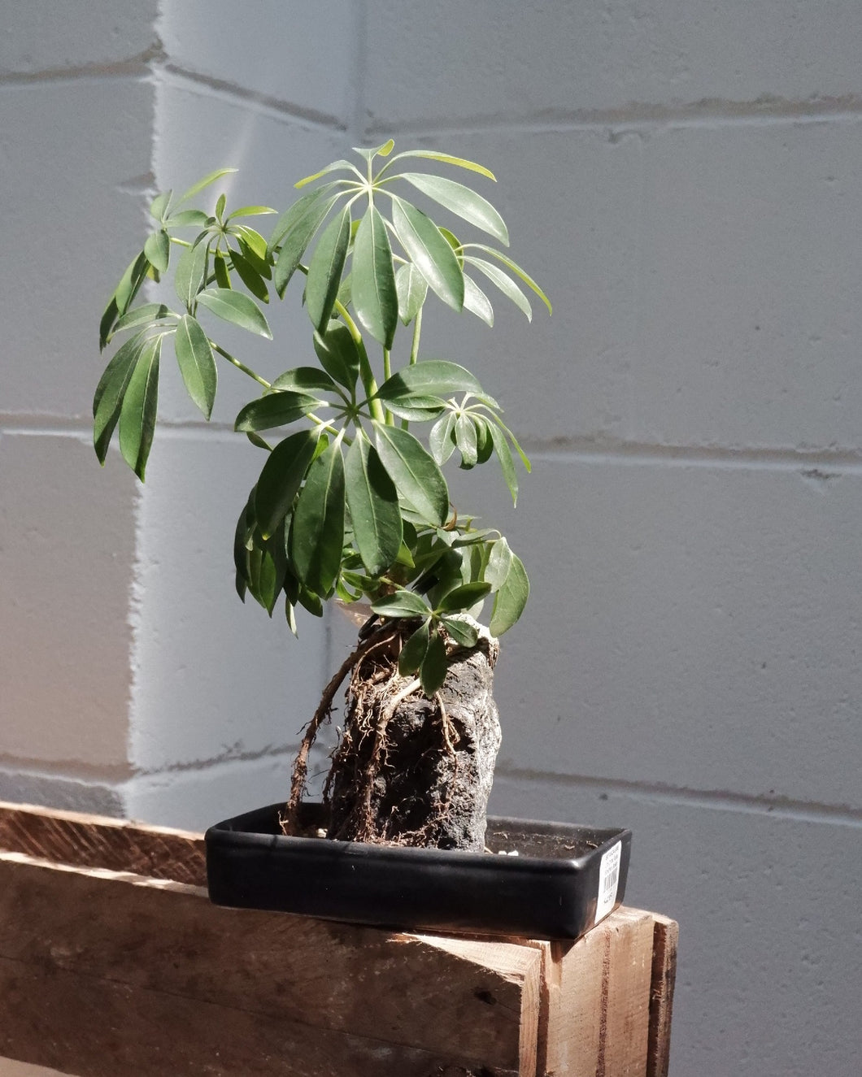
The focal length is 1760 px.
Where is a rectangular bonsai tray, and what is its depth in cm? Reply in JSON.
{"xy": [424, 878], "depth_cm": 81.5}
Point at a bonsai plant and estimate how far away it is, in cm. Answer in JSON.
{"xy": [363, 539], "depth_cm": 80.2}
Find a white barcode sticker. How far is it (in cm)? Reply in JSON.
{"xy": [607, 880], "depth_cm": 86.0}
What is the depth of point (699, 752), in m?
1.190
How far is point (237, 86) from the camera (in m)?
1.189
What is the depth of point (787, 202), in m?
1.162
